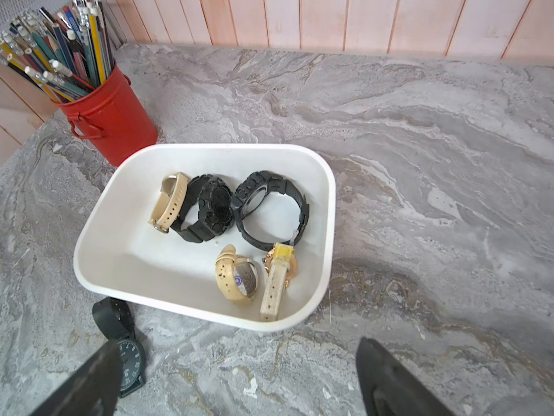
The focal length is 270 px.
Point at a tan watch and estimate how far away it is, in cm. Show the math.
Pixel: (165, 213)
Opposite edges: (159, 230), (179, 172)
Apparent size = sqrt((179 - 159)^2 + (230 - 172)^2) = 61 px
Real size ≈ 7.1 cm
Distance from the camera = focal length * real size / apparent size = 270 * 7.1 / 61 = 31.4 cm
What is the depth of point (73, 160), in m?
0.474
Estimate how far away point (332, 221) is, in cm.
22.1
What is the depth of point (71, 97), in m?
0.324
